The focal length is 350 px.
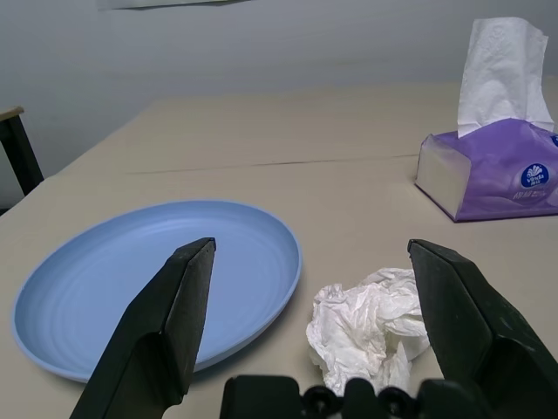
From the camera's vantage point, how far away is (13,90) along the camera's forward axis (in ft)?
4.543

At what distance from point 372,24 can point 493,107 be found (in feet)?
3.669

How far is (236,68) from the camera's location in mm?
1335

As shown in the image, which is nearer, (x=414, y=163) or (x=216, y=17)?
(x=414, y=163)

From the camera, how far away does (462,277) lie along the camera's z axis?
8.8 cm

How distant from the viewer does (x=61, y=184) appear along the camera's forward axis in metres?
0.467

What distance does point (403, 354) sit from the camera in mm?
174

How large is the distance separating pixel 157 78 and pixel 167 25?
19.9 centimetres

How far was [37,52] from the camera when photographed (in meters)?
1.314

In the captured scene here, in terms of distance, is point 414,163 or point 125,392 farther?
point 414,163

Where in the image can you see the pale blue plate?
(140, 279)

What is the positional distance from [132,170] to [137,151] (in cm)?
9.8

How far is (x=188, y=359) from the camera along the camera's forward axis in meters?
0.089

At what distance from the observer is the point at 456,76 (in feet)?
4.463

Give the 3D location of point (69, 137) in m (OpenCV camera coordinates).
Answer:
(-0.919, -0.334, 1.480)

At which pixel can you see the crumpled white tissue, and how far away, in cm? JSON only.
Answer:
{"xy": [366, 327], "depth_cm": 18.0}

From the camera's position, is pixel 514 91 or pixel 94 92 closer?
pixel 514 91

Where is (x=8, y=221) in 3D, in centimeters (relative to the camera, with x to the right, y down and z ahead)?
(-30.3, 0.8, 37.7)

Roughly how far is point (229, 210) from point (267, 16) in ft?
3.844
